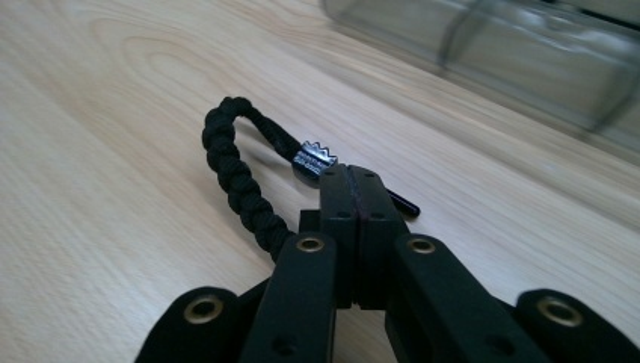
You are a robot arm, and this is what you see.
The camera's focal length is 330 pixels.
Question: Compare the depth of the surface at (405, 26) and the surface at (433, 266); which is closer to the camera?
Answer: The surface at (433, 266)

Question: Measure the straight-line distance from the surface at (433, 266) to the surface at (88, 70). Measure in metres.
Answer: 0.182 m

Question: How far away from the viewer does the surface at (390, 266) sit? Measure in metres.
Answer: 0.074 m

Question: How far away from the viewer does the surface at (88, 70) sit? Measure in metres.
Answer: 0.161 m

